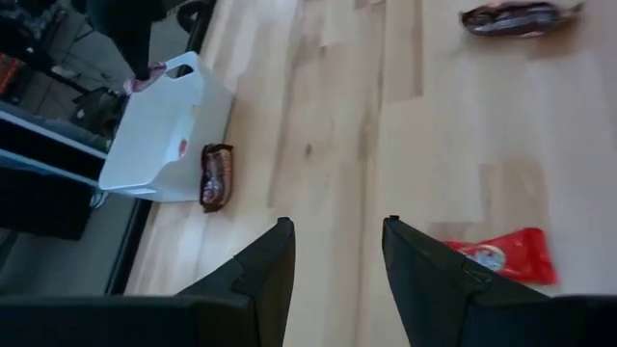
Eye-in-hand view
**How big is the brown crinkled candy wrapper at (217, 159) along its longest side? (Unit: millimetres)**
Somewhere around 85 mm.

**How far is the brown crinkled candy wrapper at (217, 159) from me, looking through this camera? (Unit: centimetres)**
Maybe 39.4 cm.

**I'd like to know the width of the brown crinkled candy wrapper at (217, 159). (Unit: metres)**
Best guess: 0.037 m.

